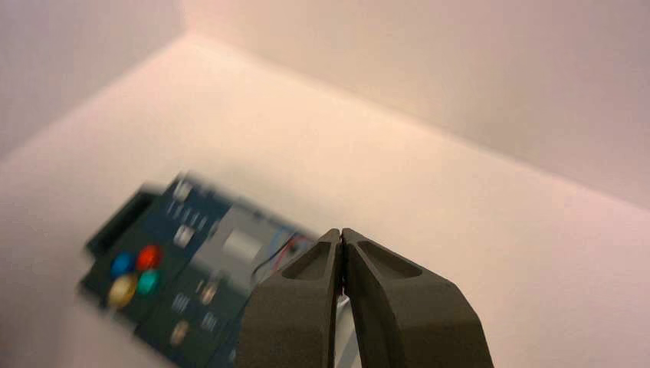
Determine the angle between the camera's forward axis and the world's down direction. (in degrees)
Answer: about 34 deg
